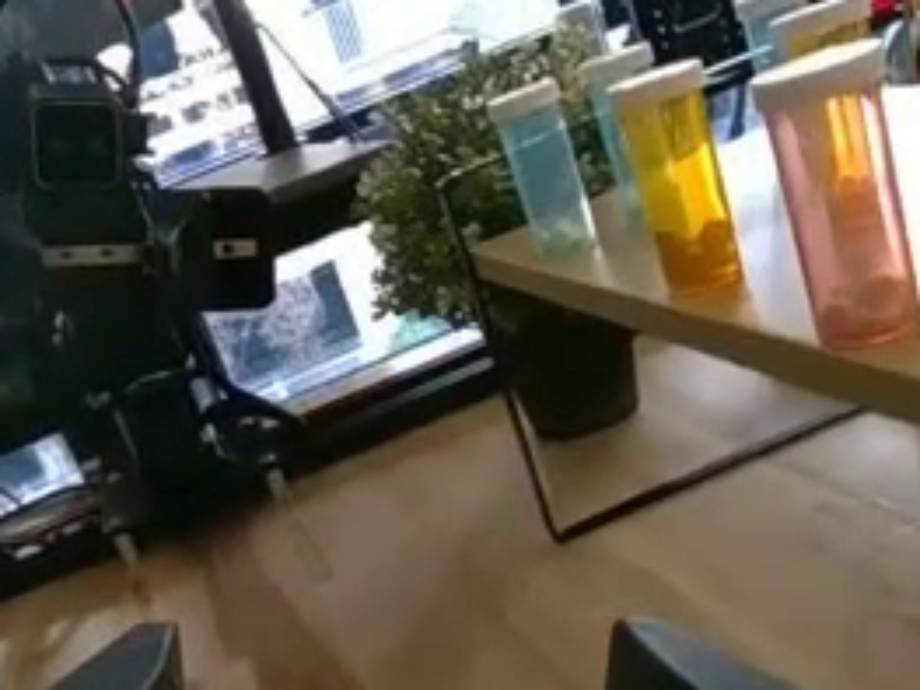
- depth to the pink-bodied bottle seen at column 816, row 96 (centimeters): 24
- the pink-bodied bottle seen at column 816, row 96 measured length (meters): 0.06
